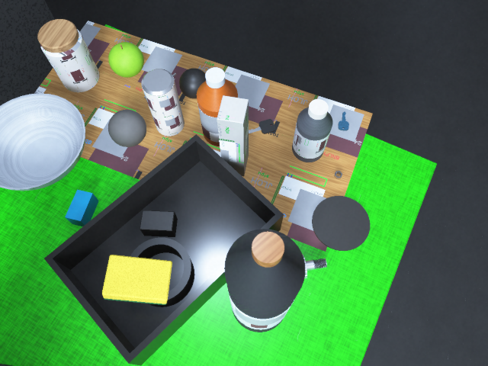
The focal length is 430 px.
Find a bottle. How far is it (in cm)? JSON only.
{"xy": [263, 277], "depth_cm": 42.3}
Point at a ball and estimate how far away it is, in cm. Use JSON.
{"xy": [191, 81], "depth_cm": 79.6}
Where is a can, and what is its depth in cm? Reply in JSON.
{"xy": [163, 101], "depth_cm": 70.7}
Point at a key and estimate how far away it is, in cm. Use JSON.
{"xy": [264, 127], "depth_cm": 81.2}
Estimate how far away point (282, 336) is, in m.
0.661
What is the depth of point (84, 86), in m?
0.833
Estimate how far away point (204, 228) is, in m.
0.730
